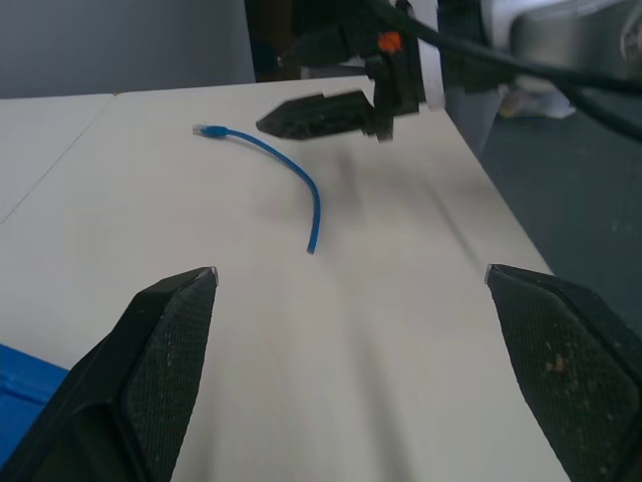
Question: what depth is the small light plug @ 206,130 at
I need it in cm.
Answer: approx. 43.7 cm

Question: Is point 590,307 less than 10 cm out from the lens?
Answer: yes

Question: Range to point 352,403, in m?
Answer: approx. 0.210 m

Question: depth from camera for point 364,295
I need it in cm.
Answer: approx. 26.4 cm

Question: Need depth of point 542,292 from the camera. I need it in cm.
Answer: approx. 7.8 cm

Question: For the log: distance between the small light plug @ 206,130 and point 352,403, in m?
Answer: approx. 0.341 m

